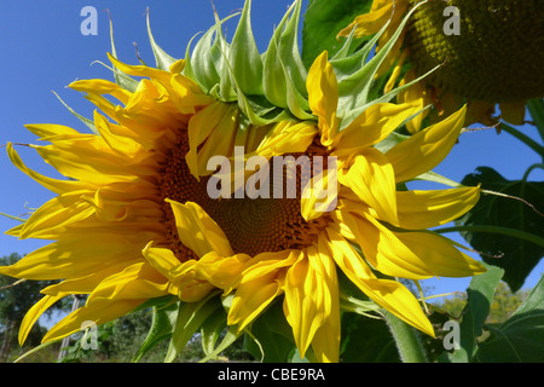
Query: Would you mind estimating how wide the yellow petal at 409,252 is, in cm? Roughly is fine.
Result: 3 cm
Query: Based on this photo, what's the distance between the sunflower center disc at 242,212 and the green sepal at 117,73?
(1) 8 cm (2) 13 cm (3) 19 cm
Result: (2)
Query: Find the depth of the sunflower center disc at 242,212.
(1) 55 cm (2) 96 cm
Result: (1)
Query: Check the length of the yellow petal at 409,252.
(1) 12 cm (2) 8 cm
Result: (2)
